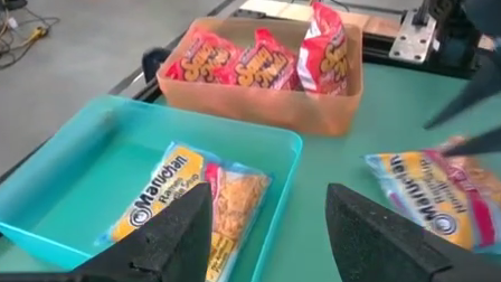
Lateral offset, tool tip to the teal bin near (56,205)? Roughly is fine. Just about 8 inches to the left.
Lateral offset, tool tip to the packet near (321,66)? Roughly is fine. Just about 3 inches to the right.
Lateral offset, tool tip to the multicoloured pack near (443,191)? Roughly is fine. Just about 7 inches to the right.
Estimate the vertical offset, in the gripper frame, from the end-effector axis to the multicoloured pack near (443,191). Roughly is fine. It's 4 inches down in the gripper's frame.
